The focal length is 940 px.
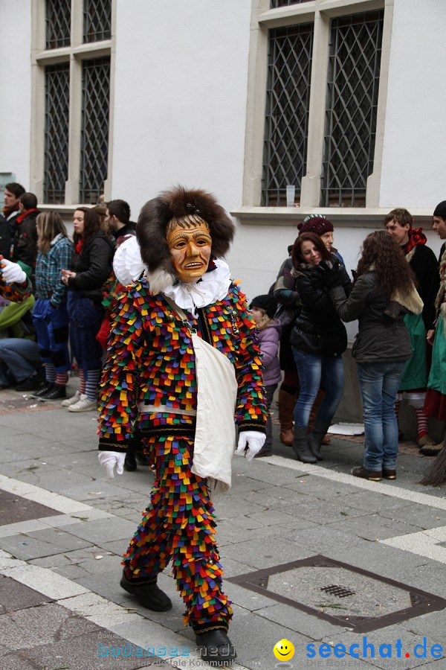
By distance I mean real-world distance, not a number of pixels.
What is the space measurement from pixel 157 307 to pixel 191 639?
59.3 inches

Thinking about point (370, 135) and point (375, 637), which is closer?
point (375, 637)

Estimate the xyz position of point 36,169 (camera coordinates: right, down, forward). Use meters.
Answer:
(-2.66, -2.35, 13.44)

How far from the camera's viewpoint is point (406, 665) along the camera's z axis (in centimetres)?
404

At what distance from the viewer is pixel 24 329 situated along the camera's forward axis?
11.1 metres

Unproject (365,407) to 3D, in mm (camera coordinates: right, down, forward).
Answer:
(1082, 551, 7176)

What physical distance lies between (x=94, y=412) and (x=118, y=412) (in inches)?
217

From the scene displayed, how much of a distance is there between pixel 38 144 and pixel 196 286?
966cm

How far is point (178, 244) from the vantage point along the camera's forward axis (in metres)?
4.37

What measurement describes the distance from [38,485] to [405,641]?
3433mm

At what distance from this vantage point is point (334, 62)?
30.5 ft

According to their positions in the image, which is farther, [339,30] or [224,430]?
[339,30]

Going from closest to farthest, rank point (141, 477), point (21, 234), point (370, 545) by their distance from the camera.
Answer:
point (370, 545) < point (141, 477) < point (21, 234)

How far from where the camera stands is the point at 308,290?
7.43m

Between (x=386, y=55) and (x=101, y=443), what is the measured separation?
5492 mm

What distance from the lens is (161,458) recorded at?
424 centimetres

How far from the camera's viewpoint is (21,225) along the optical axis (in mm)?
11219

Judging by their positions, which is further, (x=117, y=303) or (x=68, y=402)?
(x=68, y=402)

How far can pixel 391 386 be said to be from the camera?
7137mm

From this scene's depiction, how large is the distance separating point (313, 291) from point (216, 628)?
12.4 feet

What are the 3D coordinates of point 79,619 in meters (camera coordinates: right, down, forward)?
(-0.68, 1.34, 4.45)

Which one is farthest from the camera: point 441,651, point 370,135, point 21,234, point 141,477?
point 21,234

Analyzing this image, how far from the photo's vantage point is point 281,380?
325 inches
